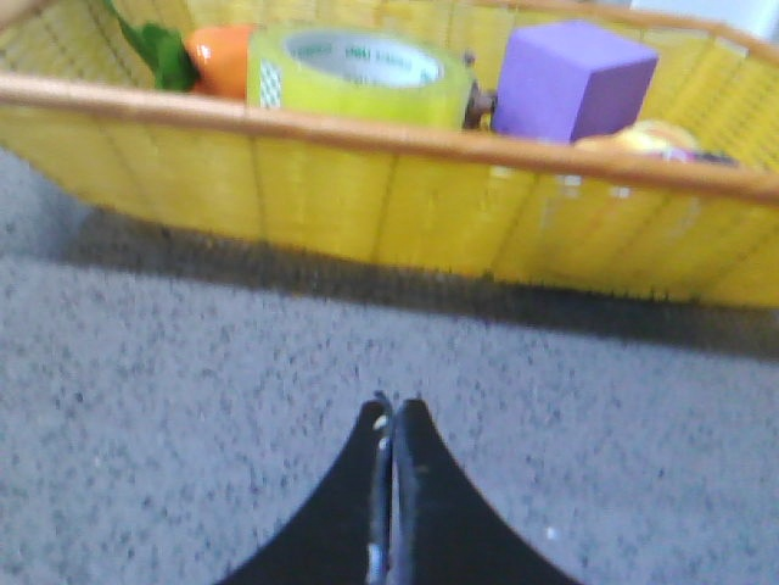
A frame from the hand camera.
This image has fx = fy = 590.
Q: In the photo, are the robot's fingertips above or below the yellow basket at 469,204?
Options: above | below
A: below
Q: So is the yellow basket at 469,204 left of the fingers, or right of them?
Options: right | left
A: right
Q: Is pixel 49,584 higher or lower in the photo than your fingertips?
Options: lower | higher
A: lower
